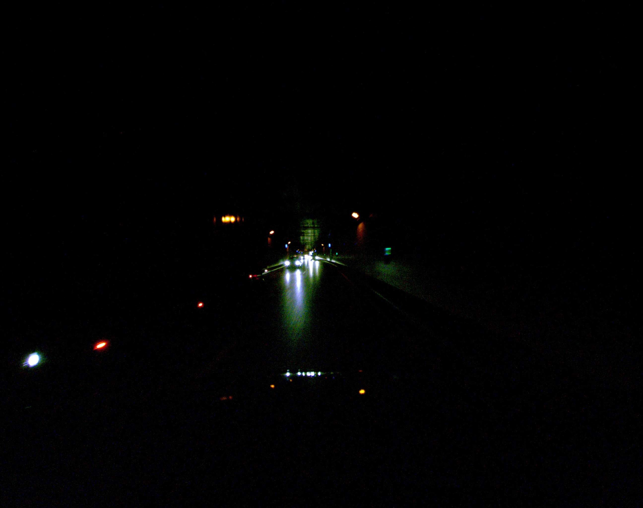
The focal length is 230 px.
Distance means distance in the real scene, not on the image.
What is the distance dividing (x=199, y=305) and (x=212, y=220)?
1633 millimetres

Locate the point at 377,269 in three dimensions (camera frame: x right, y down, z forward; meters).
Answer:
(2.79, 0.67, 11.57)

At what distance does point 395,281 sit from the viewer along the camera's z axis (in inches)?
341

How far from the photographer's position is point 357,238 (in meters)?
17.6

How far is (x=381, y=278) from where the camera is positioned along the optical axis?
422 inches

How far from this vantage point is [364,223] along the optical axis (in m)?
14.7

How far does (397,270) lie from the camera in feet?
27.8

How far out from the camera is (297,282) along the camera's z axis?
13.6 meters

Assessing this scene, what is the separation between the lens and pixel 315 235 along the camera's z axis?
35584mm

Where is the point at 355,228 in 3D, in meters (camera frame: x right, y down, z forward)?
(2.70, -2.39, 18.91)

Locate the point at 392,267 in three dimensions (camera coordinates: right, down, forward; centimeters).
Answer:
(279, 43, 905)

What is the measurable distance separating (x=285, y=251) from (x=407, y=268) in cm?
3681

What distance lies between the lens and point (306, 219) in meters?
19.2

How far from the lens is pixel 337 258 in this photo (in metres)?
35.4
